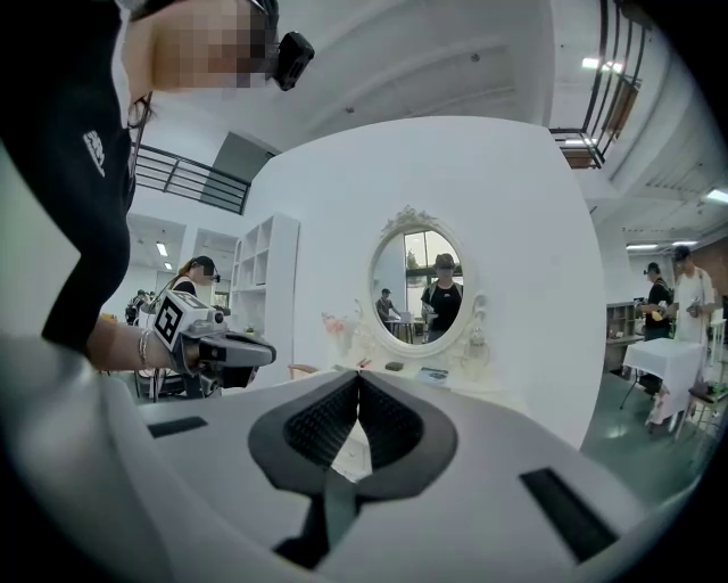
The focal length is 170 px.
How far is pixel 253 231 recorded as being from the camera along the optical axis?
1.57 m

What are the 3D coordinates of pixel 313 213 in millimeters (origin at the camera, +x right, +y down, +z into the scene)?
(-431, -633, 1394)

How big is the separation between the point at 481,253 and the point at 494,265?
0.247 feet

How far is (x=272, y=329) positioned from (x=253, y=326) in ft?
1.71

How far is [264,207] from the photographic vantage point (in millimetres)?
2173

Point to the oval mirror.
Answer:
(424, 289)

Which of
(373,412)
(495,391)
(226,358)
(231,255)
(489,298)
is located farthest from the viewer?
(231,255)

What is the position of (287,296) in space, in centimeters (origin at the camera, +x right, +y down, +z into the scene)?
(-62.5, 8.7, 134.3)

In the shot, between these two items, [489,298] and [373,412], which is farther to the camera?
[489,298]

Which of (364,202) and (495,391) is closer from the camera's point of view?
(495,391)

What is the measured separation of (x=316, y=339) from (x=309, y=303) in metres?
0.28

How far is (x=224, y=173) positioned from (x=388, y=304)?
14.211 feet

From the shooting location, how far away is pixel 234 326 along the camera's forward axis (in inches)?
63.31

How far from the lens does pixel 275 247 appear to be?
129.7 cm

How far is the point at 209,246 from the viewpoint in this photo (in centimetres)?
299.3

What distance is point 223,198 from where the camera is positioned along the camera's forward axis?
2725 mm

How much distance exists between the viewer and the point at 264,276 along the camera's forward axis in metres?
1.32

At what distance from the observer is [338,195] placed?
48.56 inches
